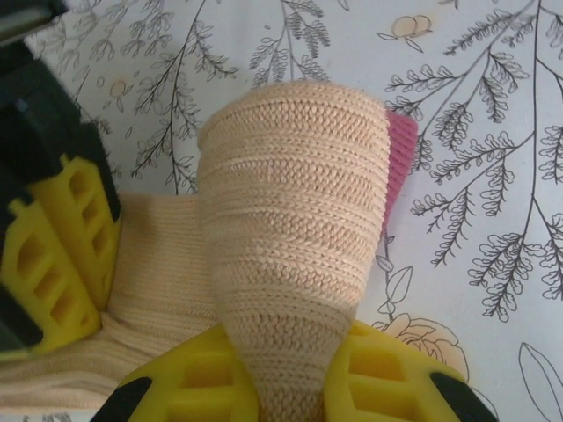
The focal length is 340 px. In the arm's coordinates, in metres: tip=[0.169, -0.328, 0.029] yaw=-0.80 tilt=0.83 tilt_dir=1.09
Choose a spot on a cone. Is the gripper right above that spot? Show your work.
Cone: pixel (295, 220)
Going straight down, the gripper lands at: (306, 335)
Gap right in the picture ~ 0.010 m (as if seen from straight overhead; perspective puts the point's pixel left of the landing spot)
Gap up in the picture ~ 0.026 m
Picture right, in the arm's axes = (cos(yaw), sin(yaw)) = (cos(-0.80), sin(-0.80)) = (0.697, -0.717)
Picture up, in the arm's axes = (-sin(yaw), cos(yaw)) = (0.717, 0.697)
Move = gap right * picture right + gap up * picture up = 0.010 * (0.697, -0.717) + 0.026 * (0.717, 0.697) = (0.026, 0.011) m
Goal = tip + move = (0.169, -0.328) + (0.026, 0.011) = (0.195, -0.317) m
Distance to move = sqrt(0.026**2 + 0.011**2) = 0.028 m
Lined up (within 0.02 m)? 0.028 >= 0.02, so no
